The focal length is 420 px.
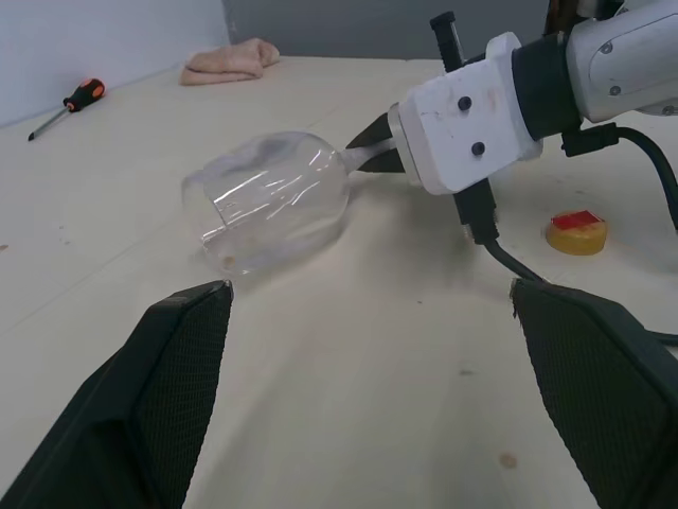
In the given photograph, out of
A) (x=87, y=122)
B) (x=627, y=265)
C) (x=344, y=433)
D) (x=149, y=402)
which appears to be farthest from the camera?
(x=87, y=122)

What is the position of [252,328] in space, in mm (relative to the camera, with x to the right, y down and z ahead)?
(-44, 37, 214)

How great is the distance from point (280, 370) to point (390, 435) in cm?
5.8

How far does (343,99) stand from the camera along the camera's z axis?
19.68 inches

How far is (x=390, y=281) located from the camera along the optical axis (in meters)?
0.233

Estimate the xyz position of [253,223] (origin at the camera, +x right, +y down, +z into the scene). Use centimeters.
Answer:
(-4.8, -1.9, 23.6)

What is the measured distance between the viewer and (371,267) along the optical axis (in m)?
0.243

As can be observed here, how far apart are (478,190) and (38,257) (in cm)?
28.8

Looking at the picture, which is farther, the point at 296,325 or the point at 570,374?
the point at 296,325

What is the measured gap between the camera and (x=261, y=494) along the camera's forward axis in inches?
5.83

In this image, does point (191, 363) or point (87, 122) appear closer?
point (191, 363)

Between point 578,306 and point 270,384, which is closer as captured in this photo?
point 578,306

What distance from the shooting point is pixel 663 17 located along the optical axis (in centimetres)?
16.2

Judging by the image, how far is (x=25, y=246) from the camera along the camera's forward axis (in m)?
0.297

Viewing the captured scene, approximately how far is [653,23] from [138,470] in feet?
0.731

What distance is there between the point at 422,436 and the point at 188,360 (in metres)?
0.116

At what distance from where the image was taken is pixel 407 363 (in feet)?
0.620

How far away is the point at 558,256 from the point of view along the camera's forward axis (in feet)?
0.772

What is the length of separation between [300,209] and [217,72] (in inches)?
18.72

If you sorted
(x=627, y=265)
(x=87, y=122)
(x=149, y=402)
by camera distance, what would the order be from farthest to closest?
(x=87, y=122), (x=627, y=265), (x=149, y=402)

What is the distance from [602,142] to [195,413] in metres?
0.219

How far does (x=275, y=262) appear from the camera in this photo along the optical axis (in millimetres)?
250

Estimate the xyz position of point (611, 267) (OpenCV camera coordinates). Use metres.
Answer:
(0.148, 0.006, 0.224)
